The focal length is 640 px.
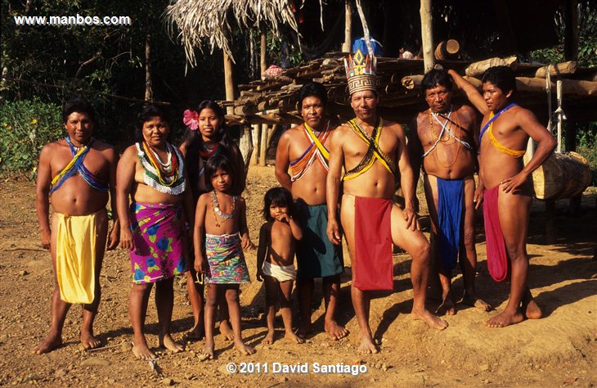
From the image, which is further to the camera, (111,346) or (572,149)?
(572,149)

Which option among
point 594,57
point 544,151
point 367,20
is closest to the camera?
point 544,151

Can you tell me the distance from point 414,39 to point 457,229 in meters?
6.02

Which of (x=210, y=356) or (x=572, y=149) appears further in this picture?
(x=572, y=149)

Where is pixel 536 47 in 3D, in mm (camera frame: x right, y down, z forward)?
(3627, -2228, 9711)

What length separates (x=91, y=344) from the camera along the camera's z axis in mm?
4633

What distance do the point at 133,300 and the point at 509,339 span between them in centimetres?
260

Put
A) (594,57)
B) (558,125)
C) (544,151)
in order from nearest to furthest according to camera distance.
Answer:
(544,151), (558,125), (594,57)

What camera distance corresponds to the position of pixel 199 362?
4.35 meters

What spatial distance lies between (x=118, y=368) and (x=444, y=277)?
8.05ft

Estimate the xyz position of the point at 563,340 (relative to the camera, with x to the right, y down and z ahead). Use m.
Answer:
(1.77, 0.98, 4.26)

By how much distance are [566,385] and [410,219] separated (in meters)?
1.42

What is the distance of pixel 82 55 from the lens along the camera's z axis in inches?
578

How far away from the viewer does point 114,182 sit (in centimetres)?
462

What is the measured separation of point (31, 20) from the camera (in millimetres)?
12992

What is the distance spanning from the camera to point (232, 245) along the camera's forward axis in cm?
452

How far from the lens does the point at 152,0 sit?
13.7 metres

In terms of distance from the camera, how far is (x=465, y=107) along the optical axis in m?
4.86

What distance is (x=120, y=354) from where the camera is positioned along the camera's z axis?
452 cm

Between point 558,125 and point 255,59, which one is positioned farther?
point 255,59

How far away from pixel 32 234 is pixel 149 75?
21.3 feet

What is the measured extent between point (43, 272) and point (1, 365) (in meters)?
2.41

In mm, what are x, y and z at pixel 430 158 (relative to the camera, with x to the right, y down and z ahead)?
(1005, -271, 4840)
